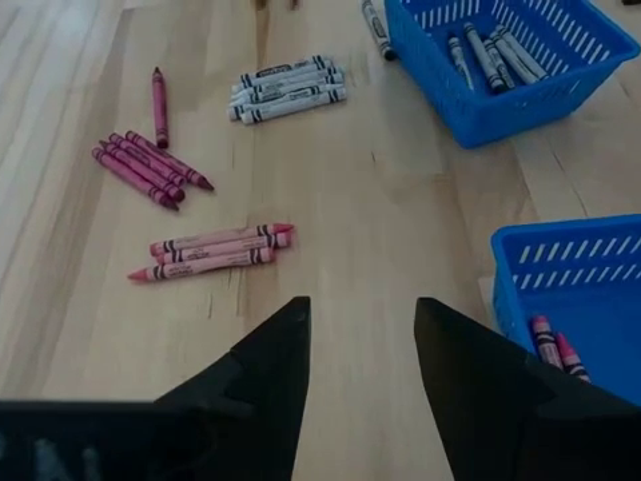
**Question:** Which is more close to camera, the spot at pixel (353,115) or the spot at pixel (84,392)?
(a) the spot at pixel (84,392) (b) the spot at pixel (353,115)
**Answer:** a

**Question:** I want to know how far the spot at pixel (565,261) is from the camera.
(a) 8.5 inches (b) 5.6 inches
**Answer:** a

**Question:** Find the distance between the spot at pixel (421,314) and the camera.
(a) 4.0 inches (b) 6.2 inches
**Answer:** a

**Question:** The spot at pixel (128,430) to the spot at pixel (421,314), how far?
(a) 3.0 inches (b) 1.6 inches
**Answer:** a

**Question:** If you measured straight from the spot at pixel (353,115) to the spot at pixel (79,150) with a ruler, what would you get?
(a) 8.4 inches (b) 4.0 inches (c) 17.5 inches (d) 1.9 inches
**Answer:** a

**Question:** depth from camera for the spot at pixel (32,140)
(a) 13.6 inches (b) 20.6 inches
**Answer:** a

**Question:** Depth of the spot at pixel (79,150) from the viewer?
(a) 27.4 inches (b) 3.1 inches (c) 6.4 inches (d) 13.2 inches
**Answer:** d

